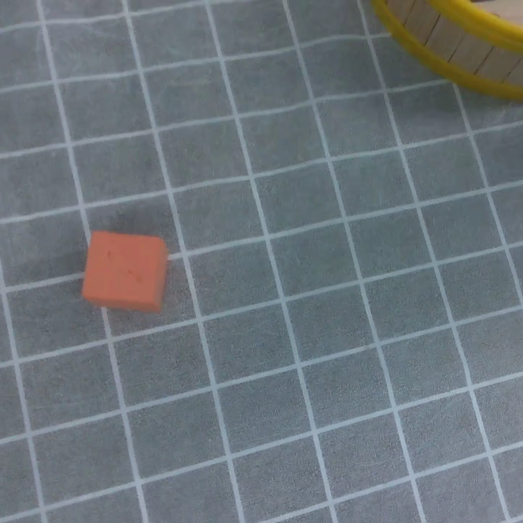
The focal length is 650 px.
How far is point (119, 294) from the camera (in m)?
0.345
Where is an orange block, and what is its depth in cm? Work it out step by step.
Pixel: (126, 256)
Edges: (120, 308), (130, 234)
Size in the image = √((130 − 120)² + (308 − 234)²) = 75 px
Real size ≈ 4.0 cm
Distance = focal length × real size ÷ size in the image = 650 × 4.0 ÷ 75 = 34.7 cm
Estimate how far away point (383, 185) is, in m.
0.425
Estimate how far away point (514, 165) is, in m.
0.446
